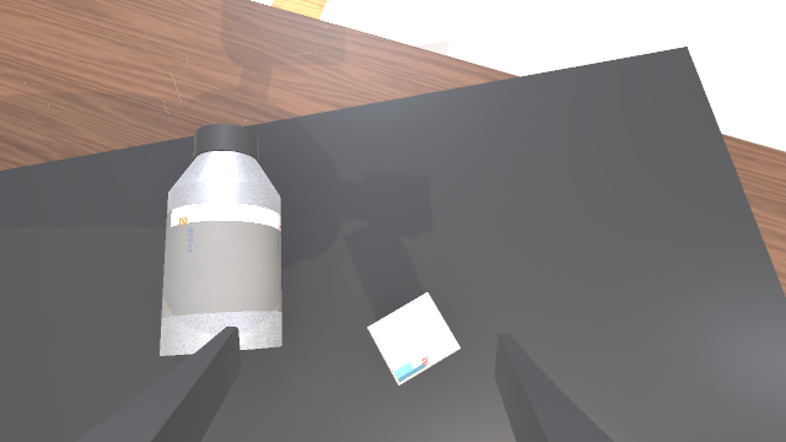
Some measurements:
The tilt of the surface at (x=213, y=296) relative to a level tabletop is 12 deg.
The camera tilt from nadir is 14 deg.
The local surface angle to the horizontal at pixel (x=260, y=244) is 58 deg.
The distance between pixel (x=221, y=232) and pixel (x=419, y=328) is 91mm.
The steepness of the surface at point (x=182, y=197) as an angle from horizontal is 24 deg.
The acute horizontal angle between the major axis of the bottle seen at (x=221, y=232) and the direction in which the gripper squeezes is 84 deg.
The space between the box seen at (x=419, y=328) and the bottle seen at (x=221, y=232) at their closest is 43mm.
